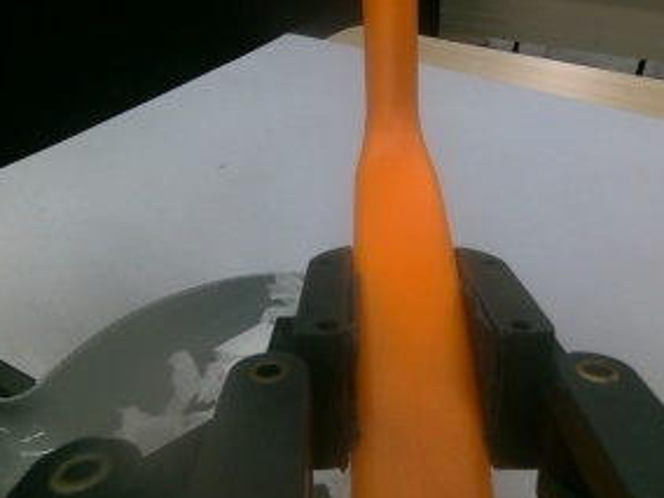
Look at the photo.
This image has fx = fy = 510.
Operator: Please report the distance between the lens and the spot at column 407, row 330. Report lengths in mm. Use a full sentence.
Robot: The spot at column 407, row 330 lies at roughly 90 mm from the camera.
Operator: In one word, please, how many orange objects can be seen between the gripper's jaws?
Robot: One
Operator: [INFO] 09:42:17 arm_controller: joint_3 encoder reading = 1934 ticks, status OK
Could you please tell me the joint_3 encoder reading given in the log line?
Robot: 1934 ticks
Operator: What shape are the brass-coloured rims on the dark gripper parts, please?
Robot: Round, like rings
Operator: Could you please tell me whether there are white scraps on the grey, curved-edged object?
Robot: Yes, there are.
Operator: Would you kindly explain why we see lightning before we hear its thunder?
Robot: Light travels through air much faster than sound does.
